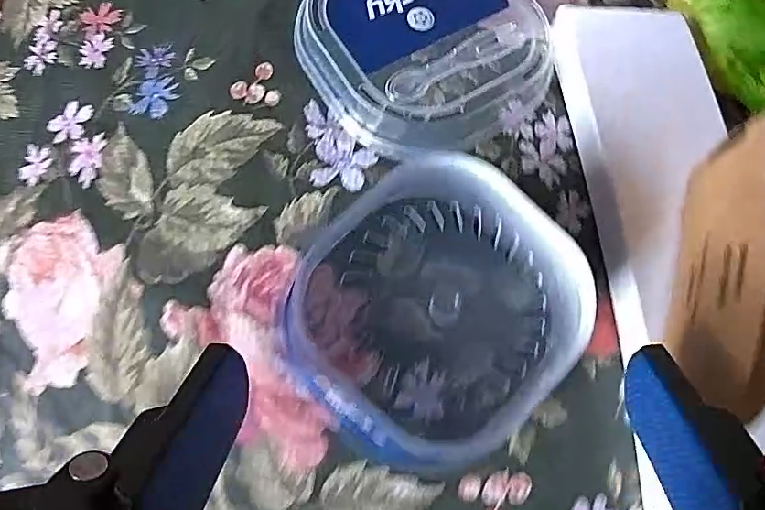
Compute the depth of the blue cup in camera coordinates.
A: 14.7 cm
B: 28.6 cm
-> A: 14.7 cm
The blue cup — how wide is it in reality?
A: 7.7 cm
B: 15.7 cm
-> A: 7.7 cm
